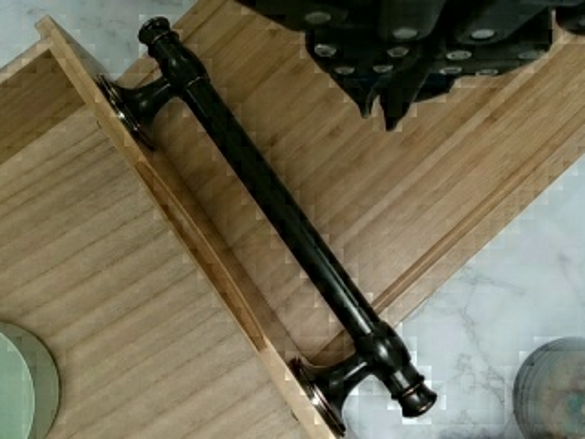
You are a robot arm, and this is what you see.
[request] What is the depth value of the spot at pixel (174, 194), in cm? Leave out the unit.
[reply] 36.1
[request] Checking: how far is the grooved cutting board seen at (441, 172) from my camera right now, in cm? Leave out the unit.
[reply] 43.5
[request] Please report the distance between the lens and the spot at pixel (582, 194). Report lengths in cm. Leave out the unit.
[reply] 44.0
